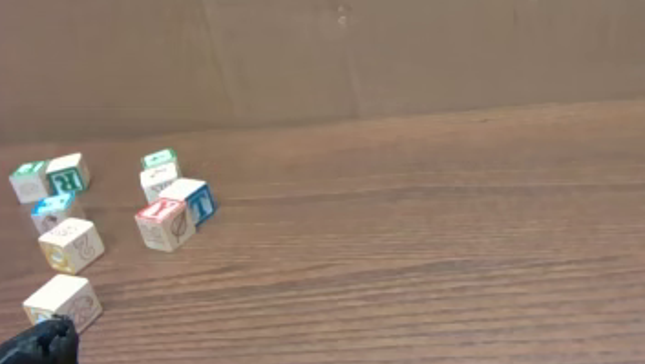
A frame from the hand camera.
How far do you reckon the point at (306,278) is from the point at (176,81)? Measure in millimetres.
366 millimetres
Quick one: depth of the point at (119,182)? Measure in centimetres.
63.3 centimetres
